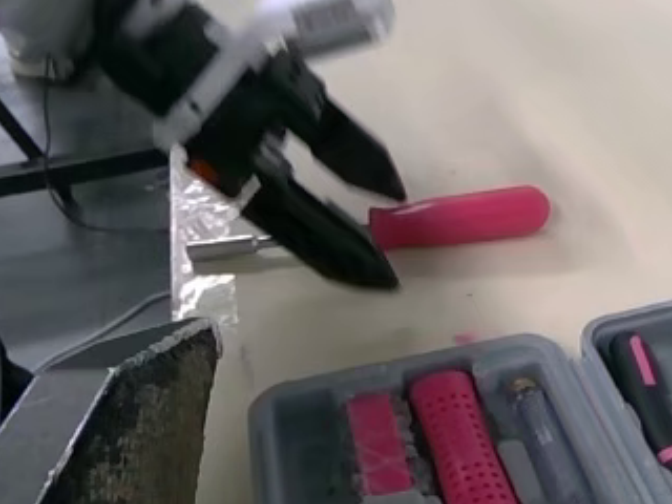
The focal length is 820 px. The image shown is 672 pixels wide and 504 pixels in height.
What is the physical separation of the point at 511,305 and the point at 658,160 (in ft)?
0.461

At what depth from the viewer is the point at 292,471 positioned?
28.5 cm

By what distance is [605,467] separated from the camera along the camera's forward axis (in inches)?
10.08

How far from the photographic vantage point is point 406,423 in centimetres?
29.1

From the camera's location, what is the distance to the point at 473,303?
0.355m

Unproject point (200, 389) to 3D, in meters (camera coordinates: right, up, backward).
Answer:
(-0.015, -0.016, -0.094)

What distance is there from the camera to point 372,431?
288 millimetres

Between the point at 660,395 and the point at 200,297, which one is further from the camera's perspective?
the point at 200,297

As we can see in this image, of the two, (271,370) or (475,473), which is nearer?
(475,473)

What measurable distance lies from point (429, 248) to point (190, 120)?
0.424 feet

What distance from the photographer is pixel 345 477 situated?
10.98 inches

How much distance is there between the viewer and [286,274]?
1.282ft

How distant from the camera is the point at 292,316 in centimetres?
36.6

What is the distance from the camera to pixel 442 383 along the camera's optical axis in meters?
0.297

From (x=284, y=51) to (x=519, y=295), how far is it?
14.3cm

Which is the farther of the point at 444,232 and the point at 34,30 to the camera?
the point at 444,232

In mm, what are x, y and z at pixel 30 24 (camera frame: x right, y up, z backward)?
(-109, 81, -311)

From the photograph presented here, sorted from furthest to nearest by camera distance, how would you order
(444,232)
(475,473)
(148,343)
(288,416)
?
(444,232) > (288,416) > (475,473) > (148,343)

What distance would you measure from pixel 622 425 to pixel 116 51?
0.755 feet

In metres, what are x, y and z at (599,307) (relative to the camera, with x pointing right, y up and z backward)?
(0.113, -0.024, -0.343)

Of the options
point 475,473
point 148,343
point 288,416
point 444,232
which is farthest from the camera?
point 444,232

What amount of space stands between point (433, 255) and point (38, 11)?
19.1cm
